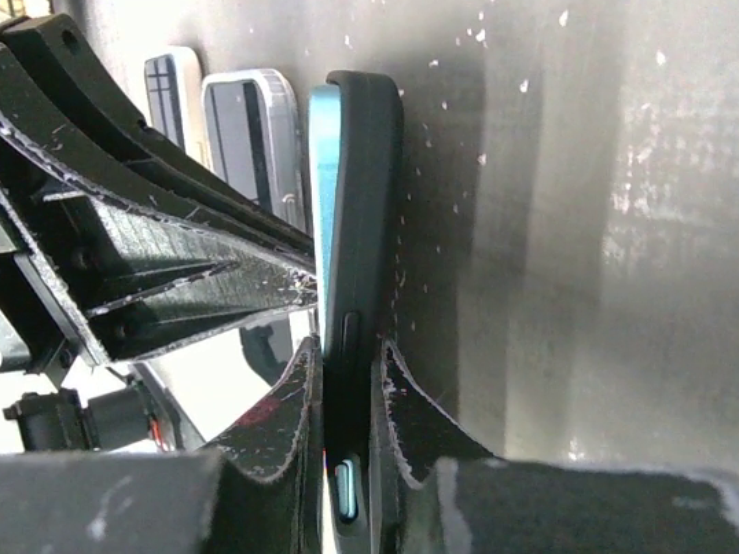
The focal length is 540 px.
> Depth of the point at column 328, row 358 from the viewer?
11.8 cm
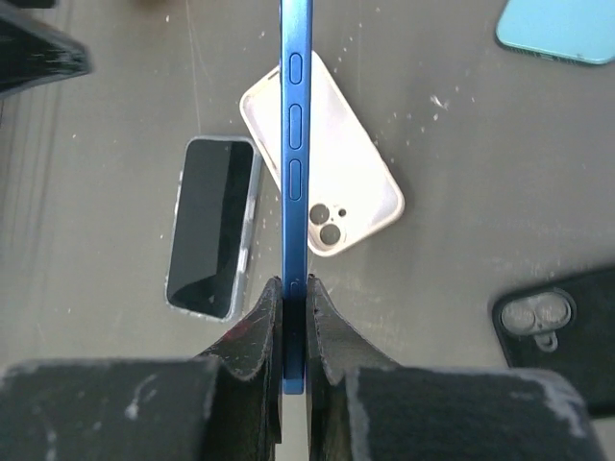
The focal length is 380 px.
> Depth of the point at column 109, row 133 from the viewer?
38.2 cm
